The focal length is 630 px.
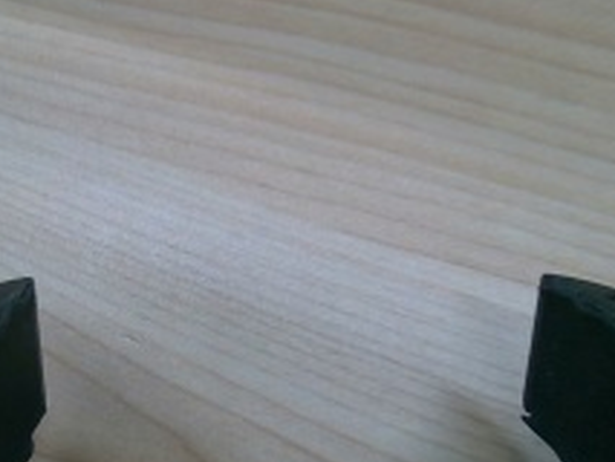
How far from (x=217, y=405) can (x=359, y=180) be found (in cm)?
5.9

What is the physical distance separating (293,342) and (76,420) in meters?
0.042

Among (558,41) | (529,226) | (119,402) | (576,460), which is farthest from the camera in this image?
(558,41)

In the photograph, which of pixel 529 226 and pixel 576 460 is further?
pixel 529 226

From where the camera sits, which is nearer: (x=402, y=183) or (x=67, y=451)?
(x=67, y=451)

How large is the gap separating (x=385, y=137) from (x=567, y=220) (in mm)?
42

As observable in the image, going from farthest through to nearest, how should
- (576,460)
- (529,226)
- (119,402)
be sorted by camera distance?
(529,226)
(119,402)
(576,460)

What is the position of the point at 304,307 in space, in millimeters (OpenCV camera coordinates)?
(-1, 15, 122)

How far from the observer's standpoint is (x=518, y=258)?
13.3cm

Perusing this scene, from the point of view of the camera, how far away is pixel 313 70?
0.519 ft

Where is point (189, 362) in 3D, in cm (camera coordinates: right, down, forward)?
(-2.2, 2.4, 11.3)

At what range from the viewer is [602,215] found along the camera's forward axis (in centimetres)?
14.2

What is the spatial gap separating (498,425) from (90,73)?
11.9 centimetres

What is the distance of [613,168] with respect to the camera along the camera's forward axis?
149 millimetres

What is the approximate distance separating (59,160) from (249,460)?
78mm

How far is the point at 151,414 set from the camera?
10.7 centimetres

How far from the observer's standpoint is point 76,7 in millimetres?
164

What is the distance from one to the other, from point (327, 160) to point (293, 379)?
52mm

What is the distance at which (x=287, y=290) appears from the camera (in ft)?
0.406

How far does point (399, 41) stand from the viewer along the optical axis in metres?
0.167

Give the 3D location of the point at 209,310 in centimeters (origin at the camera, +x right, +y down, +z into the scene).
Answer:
(-1.9, 1.5, 11.9)

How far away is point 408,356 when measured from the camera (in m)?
0.119

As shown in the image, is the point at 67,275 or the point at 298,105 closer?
the point at 67,275
